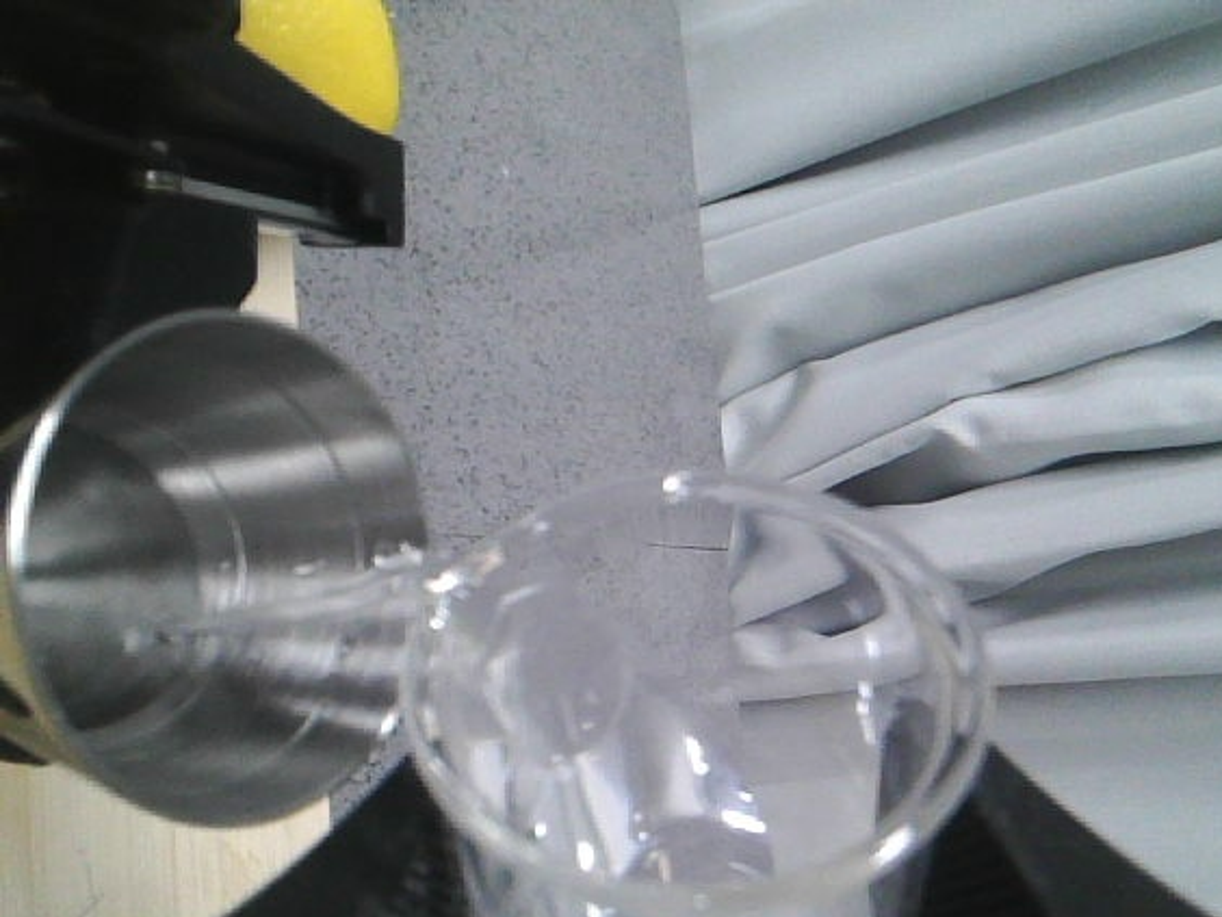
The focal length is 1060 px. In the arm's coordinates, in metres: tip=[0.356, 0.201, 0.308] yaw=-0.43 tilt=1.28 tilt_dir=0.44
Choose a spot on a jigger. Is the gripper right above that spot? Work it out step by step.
Jigger: pixel (206, 564)
Spot straight below the gripper: (569, 803)
Error right in the image ≈ -0.033 m
Error up in the image ≈ 0.023 m
Image right, in the arm's axes = (cos(yaw), sin(yaw)) = (cos(-0.43), sin(-0.43)) = (0.909, -0.417)
Image up, in the arm's axes = (-sin(yaw), cos(yaw)) = (0.417, 0.909)
Move = error right × image right + error up × image up = -0.033 × (0.909, -0.417) + 0.023 × (0.417, 0.909) = (-0.020, 0.035) m
Goal = tip + move = (0.356, 0.201) + (-0.020, 0.035) = (0.336, 0.236) m
Length of the move = √((-0.020)² + 0.035²) = 0.040 m
Lined up (within 0.02 m)? 0.040 ≥ 0.02, so no
